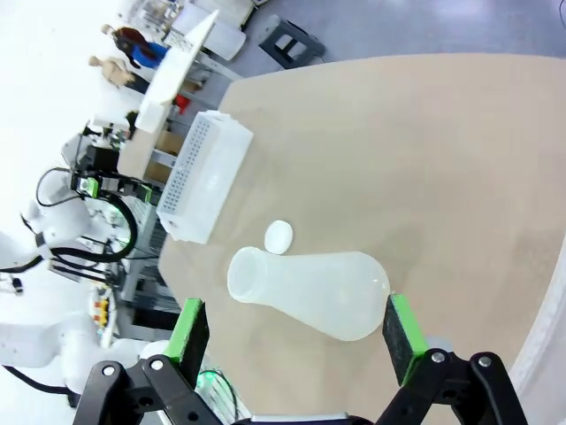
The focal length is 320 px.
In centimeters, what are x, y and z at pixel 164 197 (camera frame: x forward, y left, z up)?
(79.9, 31.9, 5.5)

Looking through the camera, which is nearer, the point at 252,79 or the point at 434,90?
the point at 434,90

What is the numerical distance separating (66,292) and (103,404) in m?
3.481

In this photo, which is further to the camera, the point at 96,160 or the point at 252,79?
the point at 252,79

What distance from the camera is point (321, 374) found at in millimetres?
372

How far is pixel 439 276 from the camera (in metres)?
0.302

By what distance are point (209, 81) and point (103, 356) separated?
12.631 feet

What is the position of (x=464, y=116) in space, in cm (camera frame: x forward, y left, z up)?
(32.6, -21.2, 12.0)

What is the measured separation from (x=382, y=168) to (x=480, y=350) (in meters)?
0.250

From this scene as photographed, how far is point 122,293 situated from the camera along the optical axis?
1.701 metres

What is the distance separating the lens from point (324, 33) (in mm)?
2230

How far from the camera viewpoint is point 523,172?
259 mm

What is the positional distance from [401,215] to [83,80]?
3.939 metres

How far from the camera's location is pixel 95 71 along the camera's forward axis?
3007 millimetres

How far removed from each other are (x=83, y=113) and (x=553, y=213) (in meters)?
4.079

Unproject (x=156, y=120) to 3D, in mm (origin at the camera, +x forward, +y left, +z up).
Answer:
(1494, 661, 496)

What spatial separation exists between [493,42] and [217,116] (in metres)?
1.399

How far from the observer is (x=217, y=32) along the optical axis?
292.6cm

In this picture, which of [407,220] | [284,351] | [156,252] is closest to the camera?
[407,220]

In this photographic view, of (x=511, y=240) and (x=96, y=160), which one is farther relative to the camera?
(x=96, y=160)

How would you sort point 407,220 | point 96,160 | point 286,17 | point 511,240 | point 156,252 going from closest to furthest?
point 511,240, point 407,220, point 96,160, point 156,252, point 286,17

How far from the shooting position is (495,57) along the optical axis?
30.5 centimetres

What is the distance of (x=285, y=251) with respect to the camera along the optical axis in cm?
48.6
